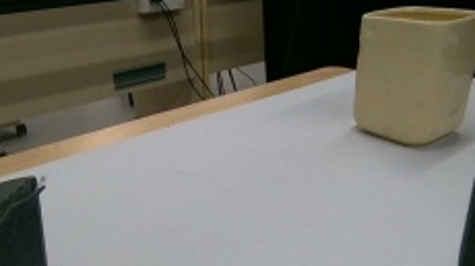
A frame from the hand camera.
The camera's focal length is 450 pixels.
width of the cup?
About 98 millimeters.
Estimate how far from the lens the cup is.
About 370 millimeters.
